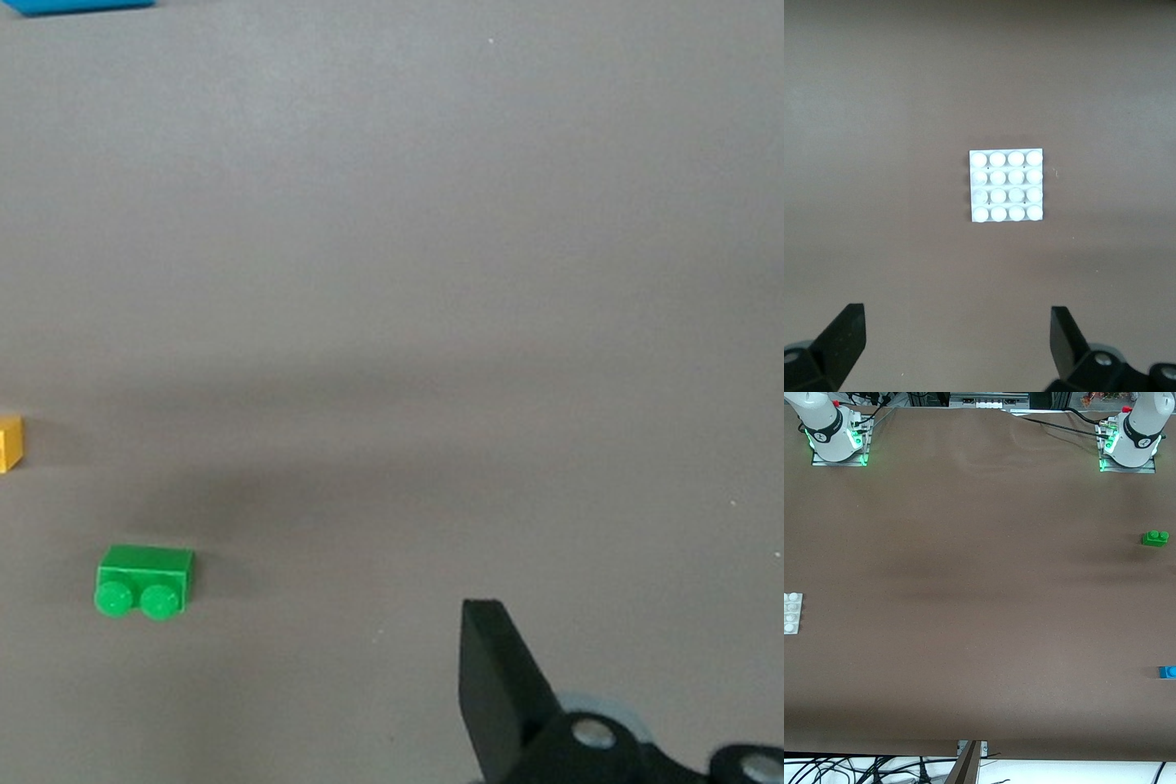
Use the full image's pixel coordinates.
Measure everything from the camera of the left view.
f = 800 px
Please find the distance between the green two-stud brick near (x=148, y=582) and the gripper's fingertips.

42 cm

